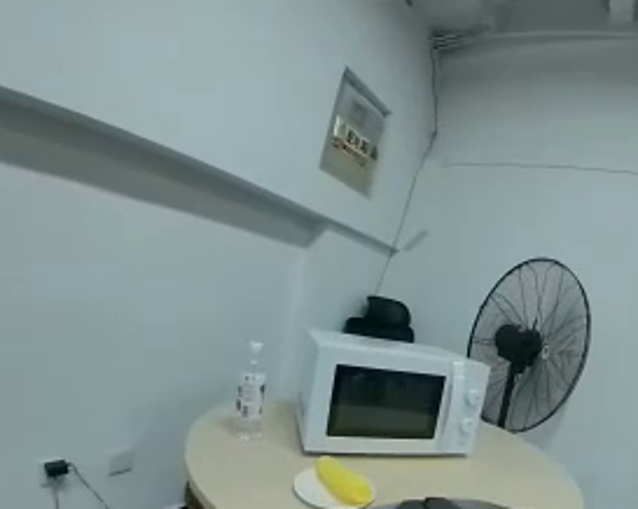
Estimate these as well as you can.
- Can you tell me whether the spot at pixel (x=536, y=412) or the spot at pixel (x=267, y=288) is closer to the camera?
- the spot at pixel (x=536, y=412)
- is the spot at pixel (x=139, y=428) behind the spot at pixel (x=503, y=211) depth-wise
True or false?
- false
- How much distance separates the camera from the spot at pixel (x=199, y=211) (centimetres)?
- approximately 145 centimetres
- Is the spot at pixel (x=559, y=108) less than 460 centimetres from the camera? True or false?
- true
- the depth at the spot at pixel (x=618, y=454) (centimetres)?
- approximately 121 centimetres
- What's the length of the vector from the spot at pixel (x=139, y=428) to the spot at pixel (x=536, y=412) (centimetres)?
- approximately 167 centimetres
